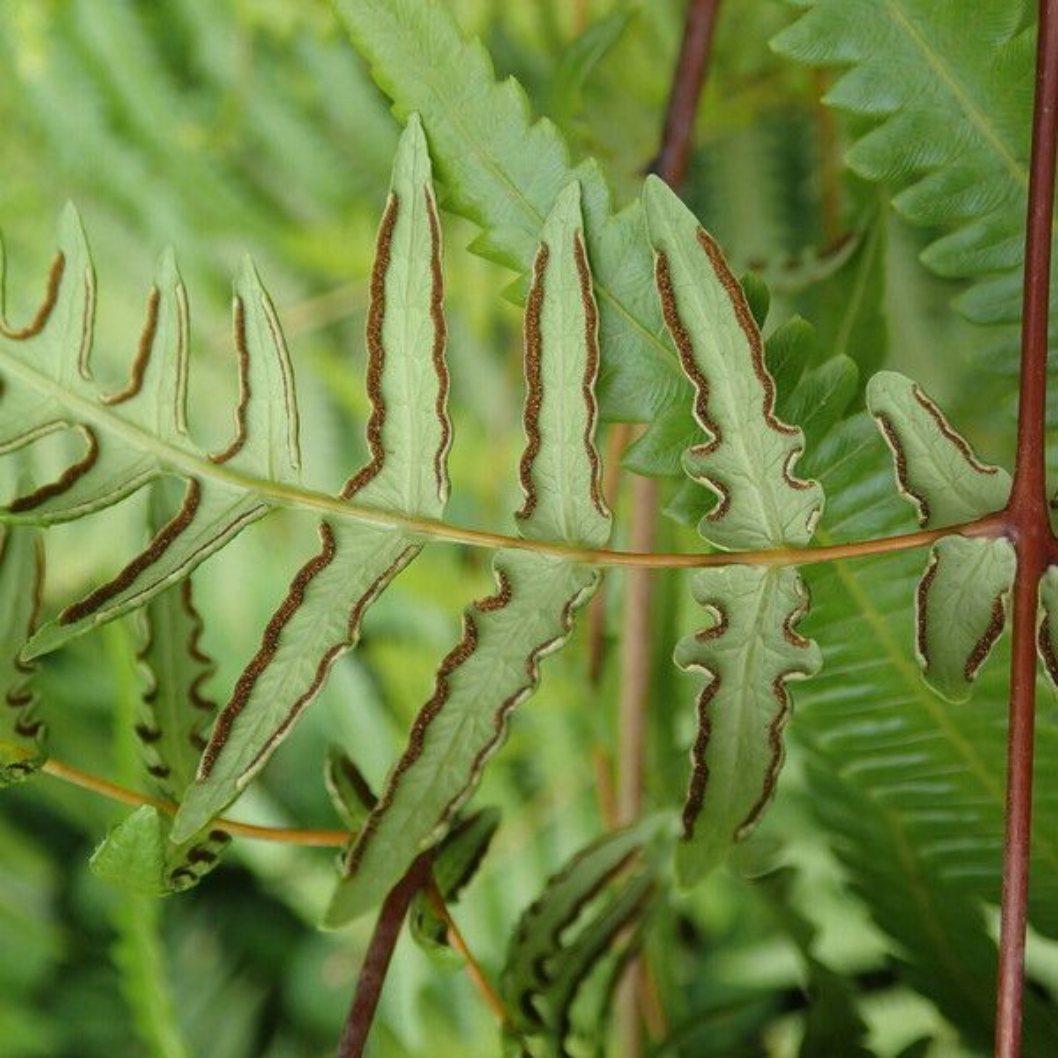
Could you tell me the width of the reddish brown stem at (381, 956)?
I'd put it at 0.003 m.
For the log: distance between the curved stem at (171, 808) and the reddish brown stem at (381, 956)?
Around 0.039 m.
